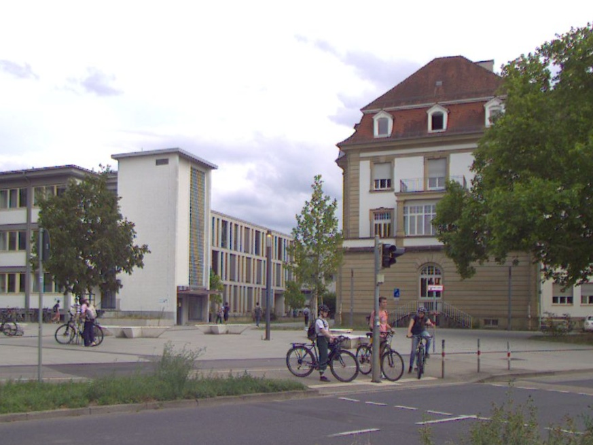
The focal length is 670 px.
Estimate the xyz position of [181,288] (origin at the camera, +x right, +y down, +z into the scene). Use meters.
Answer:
(-9.08, 4.97, 51.98)

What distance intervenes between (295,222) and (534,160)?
46.3ft

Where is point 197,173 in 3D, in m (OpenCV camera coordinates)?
(-8.33, -3.85, 55.57)

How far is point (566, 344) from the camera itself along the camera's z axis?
1121 inches

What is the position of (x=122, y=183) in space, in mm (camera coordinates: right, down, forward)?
(-13777, -3027, 52163)

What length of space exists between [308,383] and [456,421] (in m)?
4.29

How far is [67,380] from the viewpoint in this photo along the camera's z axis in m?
11.3

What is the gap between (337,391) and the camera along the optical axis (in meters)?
12.7

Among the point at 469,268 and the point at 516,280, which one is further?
the point at 516,280

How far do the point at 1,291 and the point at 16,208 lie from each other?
635 cm

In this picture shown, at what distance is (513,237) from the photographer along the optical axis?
35754mm

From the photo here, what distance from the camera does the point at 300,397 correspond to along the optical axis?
38.4 feet

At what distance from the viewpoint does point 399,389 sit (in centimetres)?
1323

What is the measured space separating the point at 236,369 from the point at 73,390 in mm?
5589

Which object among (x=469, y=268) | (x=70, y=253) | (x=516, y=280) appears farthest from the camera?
(x=516, y=280)

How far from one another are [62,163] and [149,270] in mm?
10013

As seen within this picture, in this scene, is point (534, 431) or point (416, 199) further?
point (416, 199)

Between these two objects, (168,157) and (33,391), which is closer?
(33,391)

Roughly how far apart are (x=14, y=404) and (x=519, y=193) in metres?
27.2

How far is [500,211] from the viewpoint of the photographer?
1309 inches

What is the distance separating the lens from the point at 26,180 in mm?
50325

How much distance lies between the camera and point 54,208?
70.0 ft

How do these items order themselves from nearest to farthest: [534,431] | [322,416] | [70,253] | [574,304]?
[534,431], [322,416], [70,253], [574,304]
